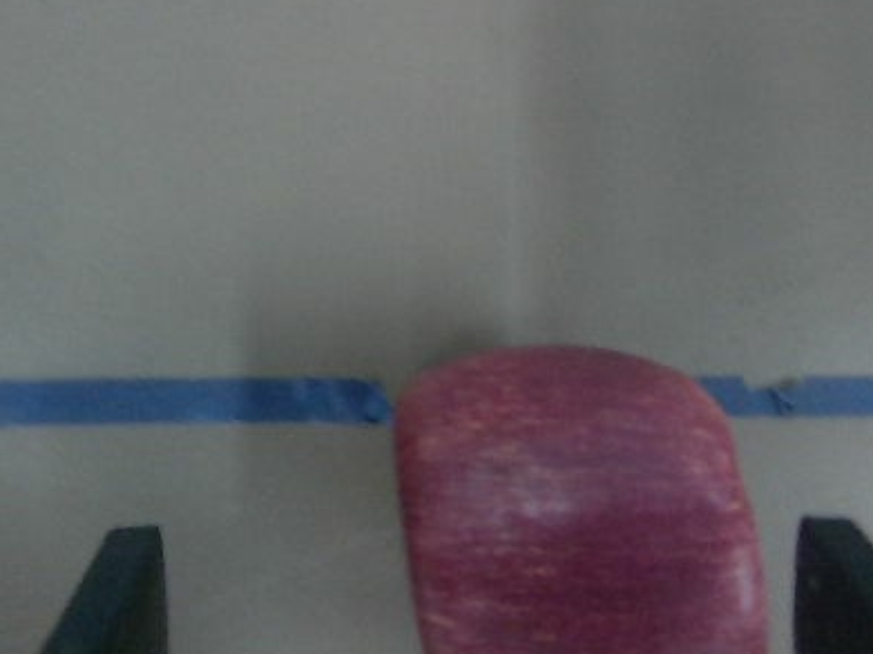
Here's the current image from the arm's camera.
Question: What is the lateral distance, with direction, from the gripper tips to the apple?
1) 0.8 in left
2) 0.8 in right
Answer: 2

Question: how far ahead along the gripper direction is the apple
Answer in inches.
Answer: 0.8 in.

